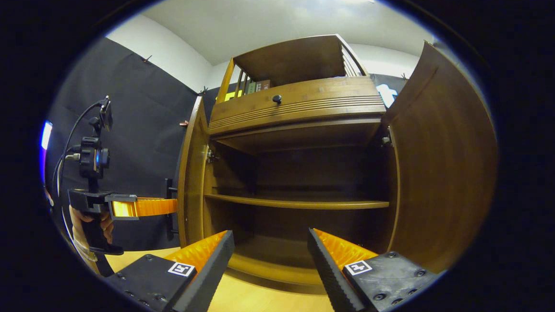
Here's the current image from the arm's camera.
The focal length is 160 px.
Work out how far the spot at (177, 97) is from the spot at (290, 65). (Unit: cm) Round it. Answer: 90
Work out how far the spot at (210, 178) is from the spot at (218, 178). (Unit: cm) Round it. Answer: 5
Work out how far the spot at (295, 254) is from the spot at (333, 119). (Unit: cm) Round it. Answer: 61
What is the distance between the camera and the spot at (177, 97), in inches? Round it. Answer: 38
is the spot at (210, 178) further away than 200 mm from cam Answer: Yes.
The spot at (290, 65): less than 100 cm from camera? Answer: Yes.
